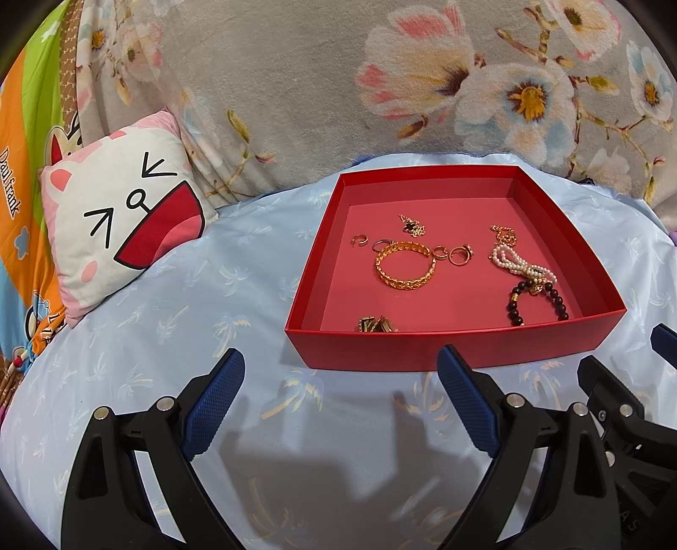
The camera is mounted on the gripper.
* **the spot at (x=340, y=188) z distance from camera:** 30cm
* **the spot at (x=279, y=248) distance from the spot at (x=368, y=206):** 12cm
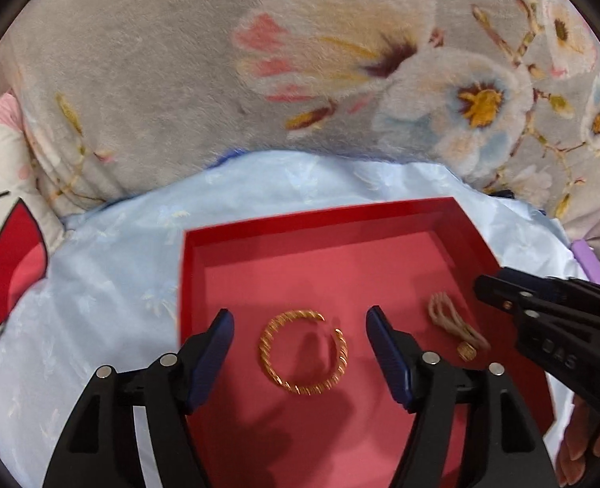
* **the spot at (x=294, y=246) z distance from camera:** 20cm
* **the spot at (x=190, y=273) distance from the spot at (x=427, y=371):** 15cm
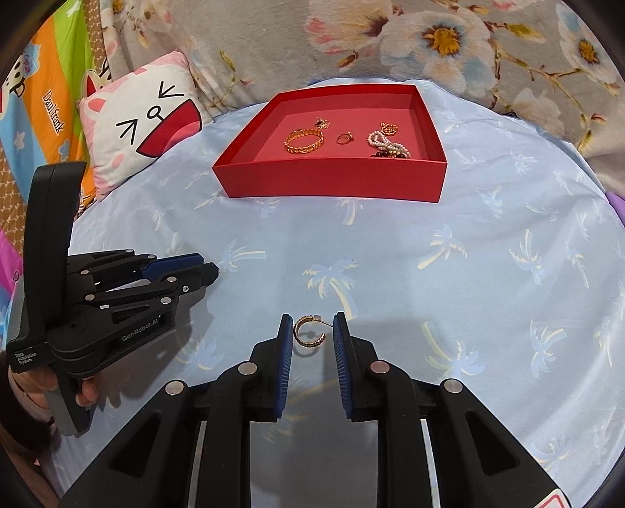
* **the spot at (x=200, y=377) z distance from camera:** 14cm
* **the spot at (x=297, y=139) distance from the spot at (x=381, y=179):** 18cm
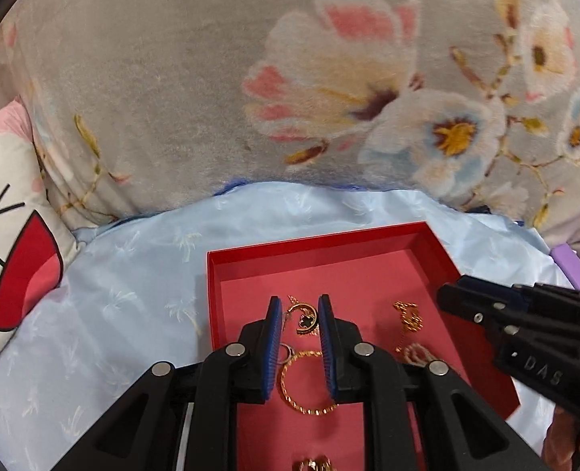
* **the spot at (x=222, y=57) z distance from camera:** 18cm
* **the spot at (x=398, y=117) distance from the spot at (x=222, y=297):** 27cm
